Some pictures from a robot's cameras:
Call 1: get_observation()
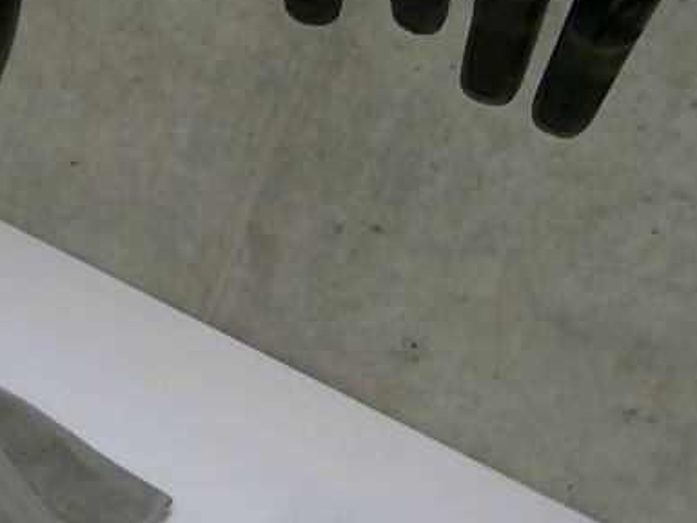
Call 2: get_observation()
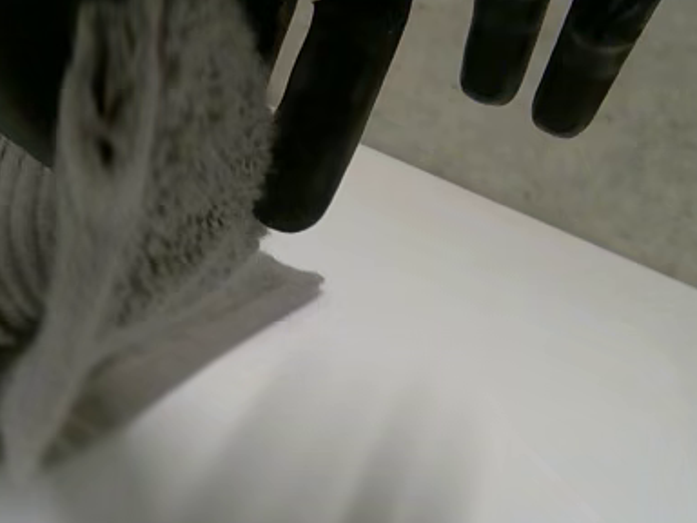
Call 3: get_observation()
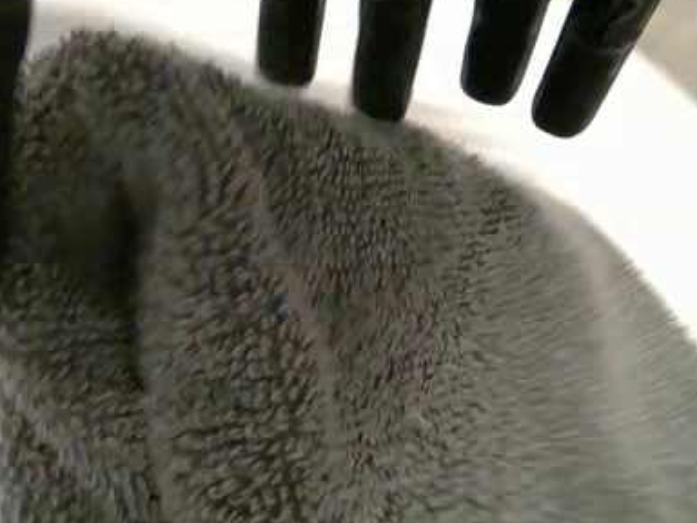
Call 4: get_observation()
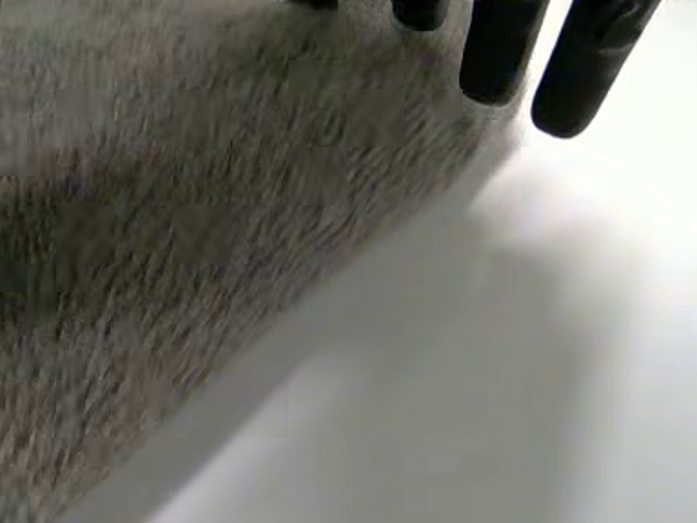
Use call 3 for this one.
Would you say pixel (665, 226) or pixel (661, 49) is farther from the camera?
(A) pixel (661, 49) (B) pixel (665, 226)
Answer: (A) pixel (661, 49)
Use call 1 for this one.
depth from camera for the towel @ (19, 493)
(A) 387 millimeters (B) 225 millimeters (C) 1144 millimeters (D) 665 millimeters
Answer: (A) 387 millimeters
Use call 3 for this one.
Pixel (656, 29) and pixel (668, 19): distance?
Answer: 16 millimeters
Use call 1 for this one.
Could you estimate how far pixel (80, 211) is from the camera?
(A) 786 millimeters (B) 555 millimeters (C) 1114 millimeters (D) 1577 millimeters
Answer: (A) 786 millimeters
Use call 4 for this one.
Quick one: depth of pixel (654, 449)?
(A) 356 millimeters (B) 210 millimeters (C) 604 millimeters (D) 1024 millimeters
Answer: (B) 210 millimeters
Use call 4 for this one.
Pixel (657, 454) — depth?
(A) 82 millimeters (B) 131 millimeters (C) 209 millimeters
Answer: (C) 209 millimeters
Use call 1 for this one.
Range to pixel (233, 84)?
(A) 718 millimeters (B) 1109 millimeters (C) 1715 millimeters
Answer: (A) 718 millimeters
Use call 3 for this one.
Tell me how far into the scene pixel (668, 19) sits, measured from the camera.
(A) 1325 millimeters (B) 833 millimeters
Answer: (B) 833 millimeters
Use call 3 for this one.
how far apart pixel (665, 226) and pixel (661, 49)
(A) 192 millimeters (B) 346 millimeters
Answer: (B) 346 millimeters
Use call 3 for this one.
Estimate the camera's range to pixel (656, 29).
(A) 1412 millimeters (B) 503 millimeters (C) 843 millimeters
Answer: (C) 843 millimeters
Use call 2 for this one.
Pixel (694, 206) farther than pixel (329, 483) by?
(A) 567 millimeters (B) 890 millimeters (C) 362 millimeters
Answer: (C) 362 millimeters
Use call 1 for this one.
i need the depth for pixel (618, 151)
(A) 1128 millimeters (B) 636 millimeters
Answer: (B) 636 millimeters
